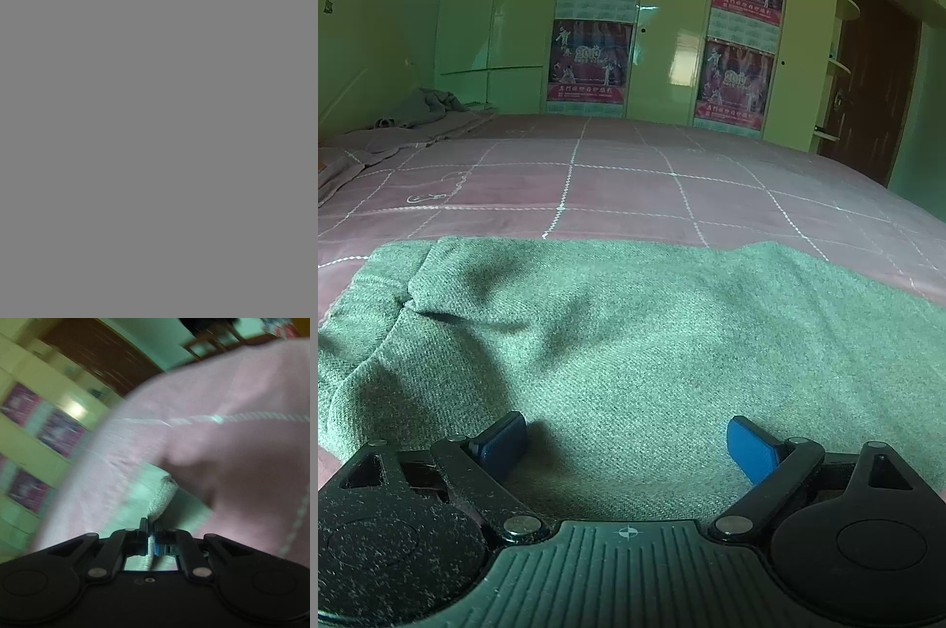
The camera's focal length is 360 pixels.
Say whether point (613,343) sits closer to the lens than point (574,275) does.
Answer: yep
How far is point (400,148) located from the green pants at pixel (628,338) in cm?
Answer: 70.2 centimeters
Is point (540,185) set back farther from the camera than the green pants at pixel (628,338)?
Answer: yep
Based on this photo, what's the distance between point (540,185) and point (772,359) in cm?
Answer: 37.2 centimeters
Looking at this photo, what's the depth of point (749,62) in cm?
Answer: 148.0 centimeters
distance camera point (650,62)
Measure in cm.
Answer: 146.5 centimeters
